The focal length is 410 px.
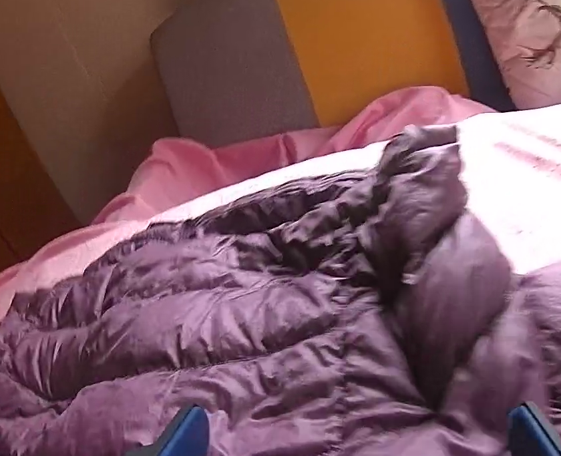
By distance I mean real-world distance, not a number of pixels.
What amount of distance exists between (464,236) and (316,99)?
0.896m

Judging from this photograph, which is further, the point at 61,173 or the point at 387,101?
the point at 61,173

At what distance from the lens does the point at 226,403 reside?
7.21 inches

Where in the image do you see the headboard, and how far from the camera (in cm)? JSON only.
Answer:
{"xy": [344, 33], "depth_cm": 94.8}

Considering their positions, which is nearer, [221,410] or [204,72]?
[221,410]

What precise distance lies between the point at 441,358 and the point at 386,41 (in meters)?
0.954

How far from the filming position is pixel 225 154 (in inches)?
42.09

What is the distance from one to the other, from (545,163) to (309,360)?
12.37 inches

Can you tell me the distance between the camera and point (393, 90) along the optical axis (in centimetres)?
97.6

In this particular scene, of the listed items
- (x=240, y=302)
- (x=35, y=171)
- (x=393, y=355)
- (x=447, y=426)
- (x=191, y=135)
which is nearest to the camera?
(x=447, y=426)

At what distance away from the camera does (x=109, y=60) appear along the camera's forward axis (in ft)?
4.196

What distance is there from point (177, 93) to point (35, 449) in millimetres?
1038

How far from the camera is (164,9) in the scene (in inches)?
46.86

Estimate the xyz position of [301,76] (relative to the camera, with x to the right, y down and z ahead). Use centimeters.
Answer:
(4.1, -39.0, 100.6)

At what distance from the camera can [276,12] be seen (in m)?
0.965

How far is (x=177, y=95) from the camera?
1086mm

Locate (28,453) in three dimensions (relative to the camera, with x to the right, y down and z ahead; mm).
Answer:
(-159, 122, 184)

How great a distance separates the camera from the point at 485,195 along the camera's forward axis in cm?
33.3
